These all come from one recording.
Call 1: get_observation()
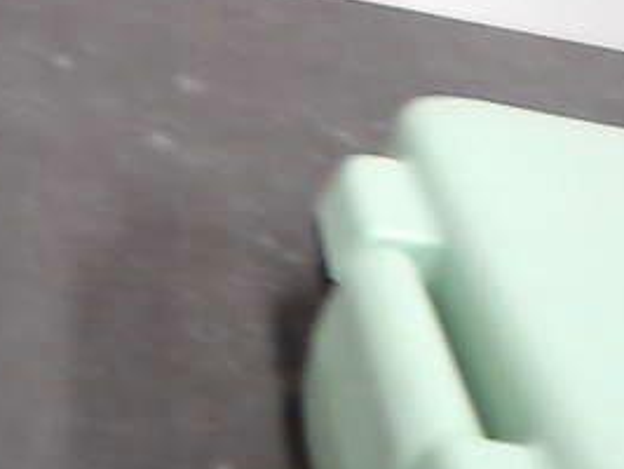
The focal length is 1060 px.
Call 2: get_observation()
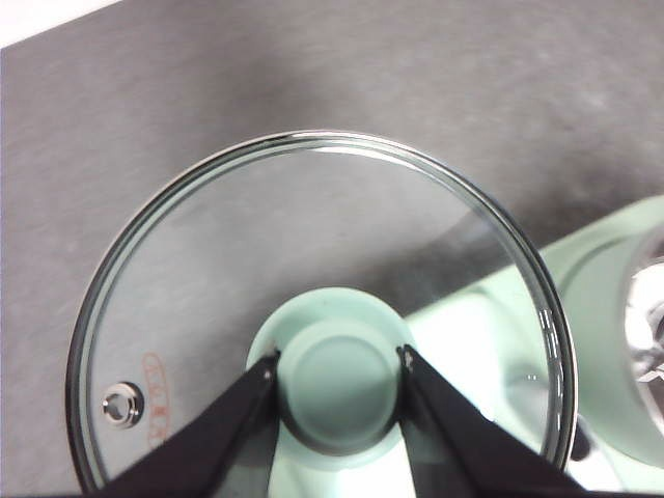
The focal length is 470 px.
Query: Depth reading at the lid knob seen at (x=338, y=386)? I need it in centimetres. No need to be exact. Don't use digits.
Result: Ten centimetres
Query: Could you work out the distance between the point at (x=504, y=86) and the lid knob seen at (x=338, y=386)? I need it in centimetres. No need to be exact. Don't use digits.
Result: Forty centimetres
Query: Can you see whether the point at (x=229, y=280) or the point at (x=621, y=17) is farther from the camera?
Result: The point at (x=621, y=17)
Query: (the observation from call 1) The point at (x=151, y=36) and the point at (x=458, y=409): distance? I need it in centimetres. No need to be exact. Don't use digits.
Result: Thirty-nine centimetres
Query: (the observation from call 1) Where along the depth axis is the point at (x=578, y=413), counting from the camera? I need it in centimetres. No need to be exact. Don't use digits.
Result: Twenty-two centimetres
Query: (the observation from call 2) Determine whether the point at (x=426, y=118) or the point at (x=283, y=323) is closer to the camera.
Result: The point at (x=283, y=323)
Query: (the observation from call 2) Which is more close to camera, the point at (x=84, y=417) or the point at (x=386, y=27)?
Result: The point at (x=84, y=417)
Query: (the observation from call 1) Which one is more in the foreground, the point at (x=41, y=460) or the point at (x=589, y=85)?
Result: The point at (x=41, y=460)
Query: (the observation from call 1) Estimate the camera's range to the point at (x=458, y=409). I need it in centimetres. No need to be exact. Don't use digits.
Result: Twenty-three centimetres
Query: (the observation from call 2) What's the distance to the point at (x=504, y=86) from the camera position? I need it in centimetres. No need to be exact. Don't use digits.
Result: Forty-three centimetres
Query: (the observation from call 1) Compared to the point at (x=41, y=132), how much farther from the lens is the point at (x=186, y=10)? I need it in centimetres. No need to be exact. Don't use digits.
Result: Eighteen centimetres
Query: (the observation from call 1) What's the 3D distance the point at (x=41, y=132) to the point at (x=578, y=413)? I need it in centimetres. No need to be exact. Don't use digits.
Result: Twenty-nine centimetres
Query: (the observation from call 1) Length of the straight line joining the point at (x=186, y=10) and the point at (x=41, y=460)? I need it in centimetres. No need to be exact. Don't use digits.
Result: Thirty-nine centimetres
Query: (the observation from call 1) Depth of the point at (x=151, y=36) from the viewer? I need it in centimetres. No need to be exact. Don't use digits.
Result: Fifty-seven centimetres
